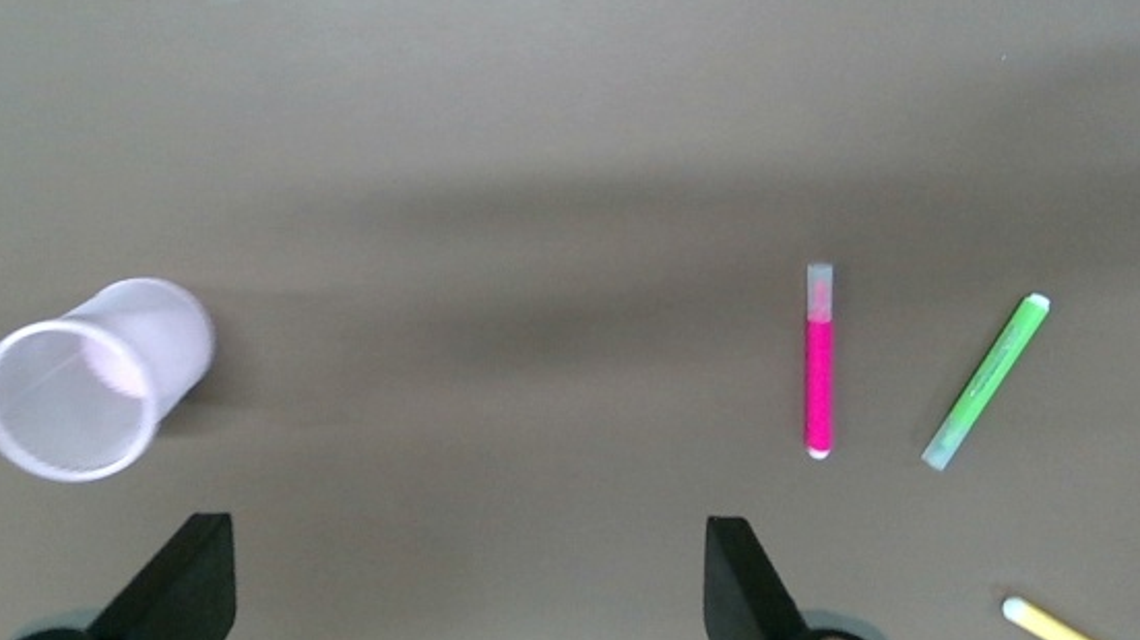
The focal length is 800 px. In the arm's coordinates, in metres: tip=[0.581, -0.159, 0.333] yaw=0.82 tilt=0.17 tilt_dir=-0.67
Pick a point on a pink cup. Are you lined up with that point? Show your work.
Pink cup: at (89, 380)
Where the gripper would land: (497, 194)
Offset right in the image ≈ -0.259 m
Offset up in the image ≈ -0.109 m
Image right, in the arm's axes = (cos(yaw), sin(yaw)) = (cos(0.82), sin(0.82)) = (0.682, 0.731)
Image up, in the arm's axes = (-sin(yaw), cos(yaw)) = (-0.731, 0.682)
Move = offset right · image right + offset up · image up = -0.259 · (0.682, 0.731) + (-0.109) · (-0.731, 0.682) = (-0.097, -0.264) m
Target = tip + move = (0.581, -0.159) + (-0.097, -0.264) = (0.484, -0.423) m
Distance to move = √((-0.097)² + (-0.264)²) = 0.281 m
Lined up (within 0.02 m)? 0.281 ≥ 0.02, so no
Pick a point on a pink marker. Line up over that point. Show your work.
Pink marker: at (816, 360)
Where the gripper would land: (497, 194)
Offset right in the image ≈ 0.203 m
Offset up in the image ≈ -0.113 m
Image right, in the arm's axes = (cos(yaw), sin(yaw)) = (cos(0.82), sin(0.82)) = (0.682, 0.731)
Image up, in the arm's axes = (-sin(yaw), cos(yaw)) = (-0.731, 0.682)
Move = offset right · image right + offset up · image up = 0.203 · (0.682, 0.731) + (-0.113) · (-0.731, 0.682) = (0.221, 0.071) m
Target = tip + move = (0.581, -0.159) + (0.221, 0.071) = (0.802, -0.088) m
Distance to move = √(0.221² + 0.071²) = 0.232 m
Lined up before moving (within 0.02 m)? 0.232 ≥ 0.02, so no
